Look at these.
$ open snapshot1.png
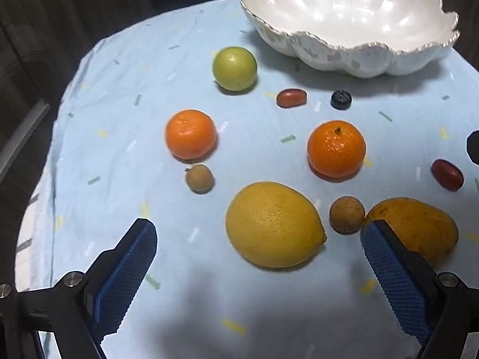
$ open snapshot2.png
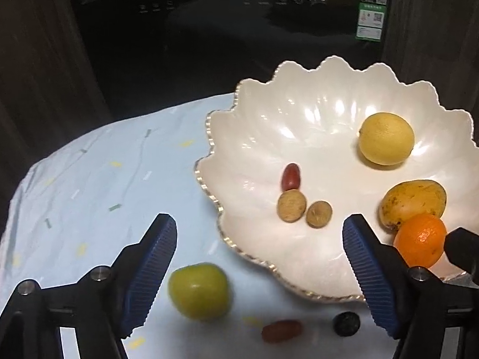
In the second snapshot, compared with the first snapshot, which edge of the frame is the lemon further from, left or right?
left
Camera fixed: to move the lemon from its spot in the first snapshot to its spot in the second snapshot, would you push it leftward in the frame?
no
